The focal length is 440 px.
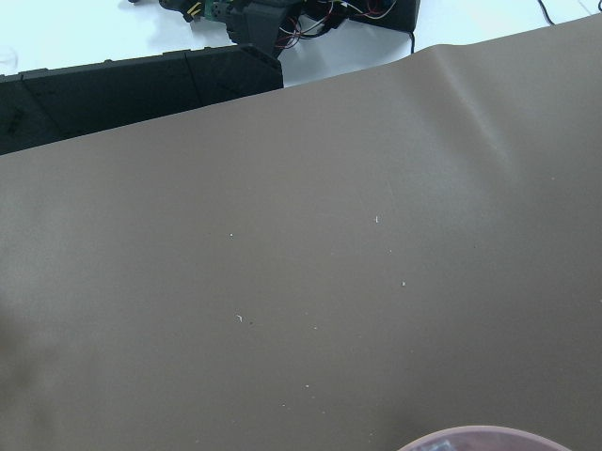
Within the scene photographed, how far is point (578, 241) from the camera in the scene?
421mm

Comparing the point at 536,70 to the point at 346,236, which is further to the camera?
the point at 536,70

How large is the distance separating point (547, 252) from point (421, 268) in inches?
4.81

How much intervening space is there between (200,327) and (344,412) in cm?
14.5

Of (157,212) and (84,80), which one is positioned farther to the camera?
(84,80)

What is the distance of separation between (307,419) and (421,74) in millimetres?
407

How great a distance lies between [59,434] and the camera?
0.358 metres

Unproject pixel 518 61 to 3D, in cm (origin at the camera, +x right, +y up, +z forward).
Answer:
(26.5, 20.3, 53.2)

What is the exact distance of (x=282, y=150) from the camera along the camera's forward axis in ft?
1.584

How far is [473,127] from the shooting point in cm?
48.8

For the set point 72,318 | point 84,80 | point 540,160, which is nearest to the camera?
point 72,318

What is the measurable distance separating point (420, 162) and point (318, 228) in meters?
0.136

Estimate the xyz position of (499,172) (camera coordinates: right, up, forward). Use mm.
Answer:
(207, 59, 460)

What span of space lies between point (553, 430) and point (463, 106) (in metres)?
0.340

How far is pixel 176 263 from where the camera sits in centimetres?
42.5

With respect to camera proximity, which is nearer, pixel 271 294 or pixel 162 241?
pixel 271 294

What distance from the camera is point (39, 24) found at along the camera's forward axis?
0.755 m

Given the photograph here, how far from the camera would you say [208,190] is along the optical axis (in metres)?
0.463

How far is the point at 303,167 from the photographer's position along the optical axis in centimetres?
47.2

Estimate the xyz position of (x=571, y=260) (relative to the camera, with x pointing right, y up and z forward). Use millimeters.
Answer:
(255, -31, 412)

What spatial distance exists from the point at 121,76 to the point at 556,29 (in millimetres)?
540

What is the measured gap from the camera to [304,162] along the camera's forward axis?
0.475 meters

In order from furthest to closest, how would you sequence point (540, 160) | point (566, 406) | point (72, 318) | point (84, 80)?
point (84, 80), point (540, 160), point (72, 318), point (566, 406)
